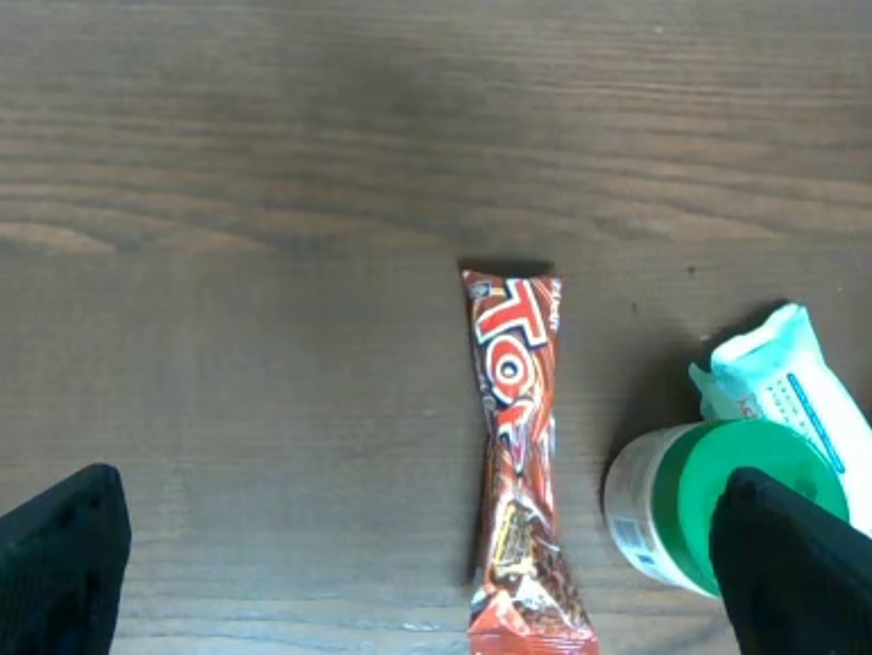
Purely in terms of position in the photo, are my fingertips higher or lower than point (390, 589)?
Higher.
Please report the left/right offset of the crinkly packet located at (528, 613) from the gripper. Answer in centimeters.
Right by 4.5 cm.
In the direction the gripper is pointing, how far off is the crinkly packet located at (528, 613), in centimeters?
Roughly 12.7 cm.
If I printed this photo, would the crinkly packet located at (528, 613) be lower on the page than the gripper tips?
Yes.
